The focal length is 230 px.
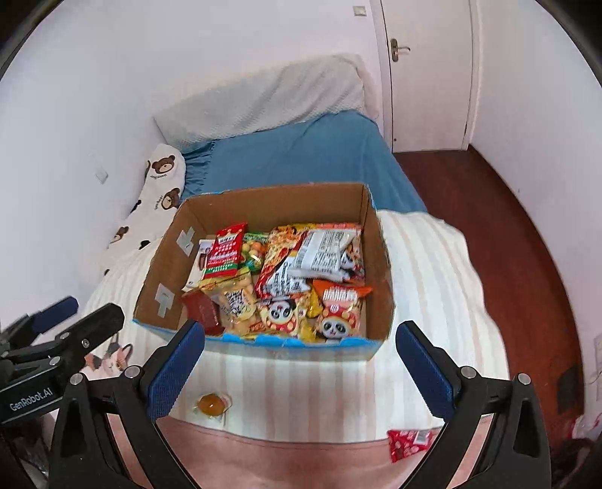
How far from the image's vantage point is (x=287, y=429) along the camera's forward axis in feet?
0.871

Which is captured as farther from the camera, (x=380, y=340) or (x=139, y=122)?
(x=139, y=122)

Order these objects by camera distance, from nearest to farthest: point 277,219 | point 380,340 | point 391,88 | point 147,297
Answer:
point 380,340, point 147,297, point 277,219, point 391,88

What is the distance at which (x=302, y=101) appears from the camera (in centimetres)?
133.1

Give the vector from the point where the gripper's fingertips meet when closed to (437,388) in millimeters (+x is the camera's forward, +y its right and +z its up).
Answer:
(-65, 50, -13)

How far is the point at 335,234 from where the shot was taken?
34.7 centimetres

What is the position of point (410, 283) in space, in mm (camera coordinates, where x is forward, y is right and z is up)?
(349, 181, -47)

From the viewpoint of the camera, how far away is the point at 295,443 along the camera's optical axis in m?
0.254

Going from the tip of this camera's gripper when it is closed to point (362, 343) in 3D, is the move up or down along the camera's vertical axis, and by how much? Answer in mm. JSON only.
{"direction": "down", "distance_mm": 52}

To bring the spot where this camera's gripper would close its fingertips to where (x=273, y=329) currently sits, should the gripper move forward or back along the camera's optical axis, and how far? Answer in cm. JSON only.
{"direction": "forward", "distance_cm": 17.7}

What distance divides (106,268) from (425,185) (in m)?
2.073

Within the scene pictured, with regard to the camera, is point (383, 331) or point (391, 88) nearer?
point (383, 331)

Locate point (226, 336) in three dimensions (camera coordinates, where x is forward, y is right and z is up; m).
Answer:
(0.230, -0.079, -0.089)

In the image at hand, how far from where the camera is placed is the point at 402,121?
5.021 feet

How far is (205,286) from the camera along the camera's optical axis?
1.109ft

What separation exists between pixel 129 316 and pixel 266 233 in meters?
0.353

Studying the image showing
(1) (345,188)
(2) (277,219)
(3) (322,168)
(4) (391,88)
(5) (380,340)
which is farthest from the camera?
(4) (391,88)

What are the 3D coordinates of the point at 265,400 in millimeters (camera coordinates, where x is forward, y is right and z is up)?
(290, -50, -215)

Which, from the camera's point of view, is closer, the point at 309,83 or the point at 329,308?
the point at 329,308

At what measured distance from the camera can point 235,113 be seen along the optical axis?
1.362 m

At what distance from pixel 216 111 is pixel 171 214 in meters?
0.825

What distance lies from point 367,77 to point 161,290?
1.695 m

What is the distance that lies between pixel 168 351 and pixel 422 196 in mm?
1697

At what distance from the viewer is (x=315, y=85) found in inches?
48.94

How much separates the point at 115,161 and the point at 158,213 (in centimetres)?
48.5

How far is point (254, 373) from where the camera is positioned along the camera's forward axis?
1.020ft

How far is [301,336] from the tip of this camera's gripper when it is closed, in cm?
18.0
